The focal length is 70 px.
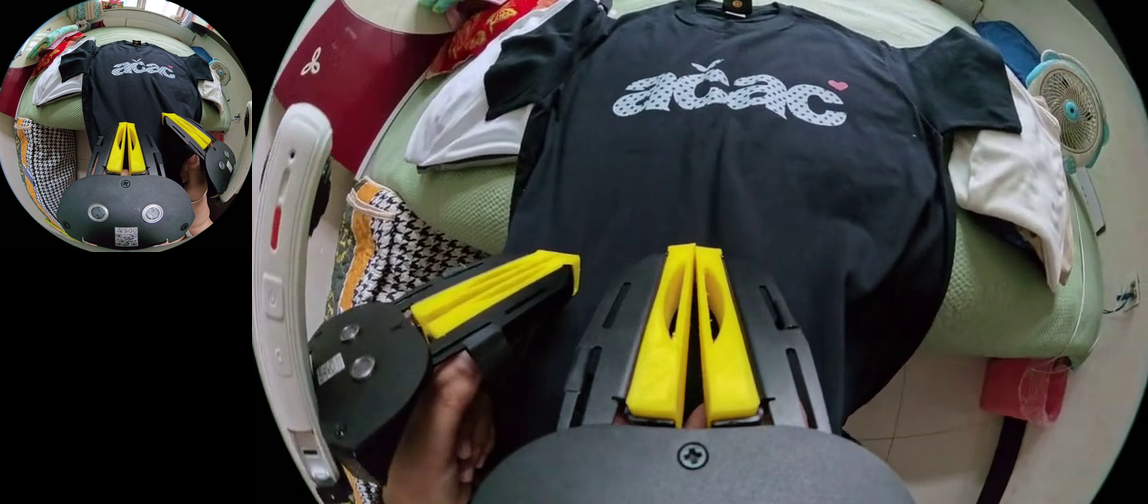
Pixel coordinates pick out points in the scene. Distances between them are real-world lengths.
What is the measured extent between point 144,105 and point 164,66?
0.908 ft

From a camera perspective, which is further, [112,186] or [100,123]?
[100,123]

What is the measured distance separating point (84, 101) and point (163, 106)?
10.30 inches

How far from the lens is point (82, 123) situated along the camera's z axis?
24.8cm

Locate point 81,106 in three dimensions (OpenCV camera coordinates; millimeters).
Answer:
(-159, -76, 226)

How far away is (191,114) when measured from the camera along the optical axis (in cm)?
24.2

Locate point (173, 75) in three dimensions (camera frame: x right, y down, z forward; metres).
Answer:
(0.223, -0.253, 0.260)

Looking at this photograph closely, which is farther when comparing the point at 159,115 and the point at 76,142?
the point at 76,142

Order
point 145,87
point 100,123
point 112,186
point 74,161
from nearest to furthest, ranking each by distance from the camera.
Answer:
point 112,186
point 100,123
point 145,87
point 74,161

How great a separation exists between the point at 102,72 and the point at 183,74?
0.41 m

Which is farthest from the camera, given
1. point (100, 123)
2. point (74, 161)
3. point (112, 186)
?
point (74, 161)

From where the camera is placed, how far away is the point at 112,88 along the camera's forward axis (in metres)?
0.22

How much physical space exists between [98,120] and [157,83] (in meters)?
0.25

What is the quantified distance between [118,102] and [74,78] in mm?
201

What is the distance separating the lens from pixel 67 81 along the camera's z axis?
0.19 metres

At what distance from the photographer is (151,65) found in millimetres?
258

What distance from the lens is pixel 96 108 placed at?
20.8cm

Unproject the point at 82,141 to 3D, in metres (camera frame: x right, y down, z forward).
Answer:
(-0.443, 0.129, 0.646)

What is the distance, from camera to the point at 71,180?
1.445 feet

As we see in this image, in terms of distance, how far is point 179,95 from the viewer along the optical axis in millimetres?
241

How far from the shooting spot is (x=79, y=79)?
0.20 m

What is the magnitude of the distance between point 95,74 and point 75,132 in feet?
2.08

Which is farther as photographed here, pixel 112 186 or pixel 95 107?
pixel 95 107
